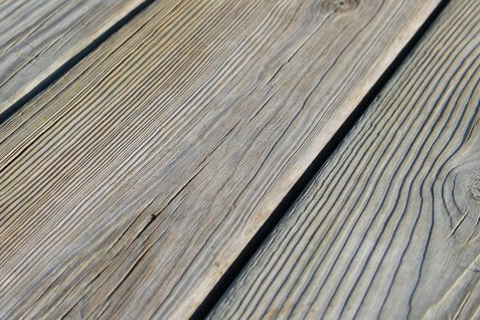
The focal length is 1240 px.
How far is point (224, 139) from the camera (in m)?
0.612
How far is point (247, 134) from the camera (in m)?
0.613
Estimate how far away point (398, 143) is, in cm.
60.4
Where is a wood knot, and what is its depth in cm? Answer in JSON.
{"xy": [340, 3], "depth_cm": 69.1}
